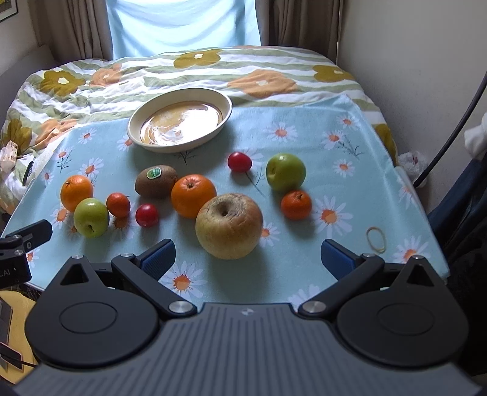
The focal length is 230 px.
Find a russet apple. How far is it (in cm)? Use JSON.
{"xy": [229, 221], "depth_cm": 21.8}
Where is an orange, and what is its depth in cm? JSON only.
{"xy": [191, 191], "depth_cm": 26.7}
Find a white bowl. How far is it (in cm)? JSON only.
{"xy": [207, 95], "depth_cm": 45.0}
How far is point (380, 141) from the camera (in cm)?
36.5
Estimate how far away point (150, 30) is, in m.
1.286
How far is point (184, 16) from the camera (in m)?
1.248
